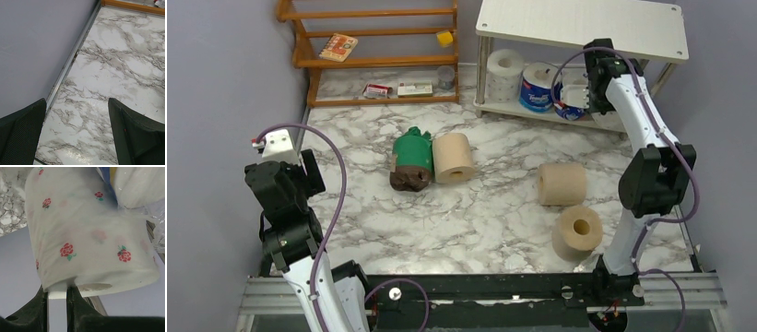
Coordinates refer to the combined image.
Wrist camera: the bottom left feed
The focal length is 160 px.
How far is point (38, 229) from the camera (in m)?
0.133
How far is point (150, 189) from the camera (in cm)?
11.6
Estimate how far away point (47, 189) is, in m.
0.133
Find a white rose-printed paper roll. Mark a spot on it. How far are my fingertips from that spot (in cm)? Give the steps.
Where the fingertips would meet: at (59, 284), depth ≈ 14.9 cm
White rose-printed paper roll: at (90, 240), depth ≈ 11.6 cm
Forward = object depth − fingertip depth = 11.6 − 14.9 = -3.3 cm
Right of the fingertips ≈ 2.4 cm
Down from the fingertips ≈ -3.6 cm
Straight-line distance = √(forward² + right² + down²) = √((-3.3)² + 2.4² + (-3.6)²) = 5.4 cm
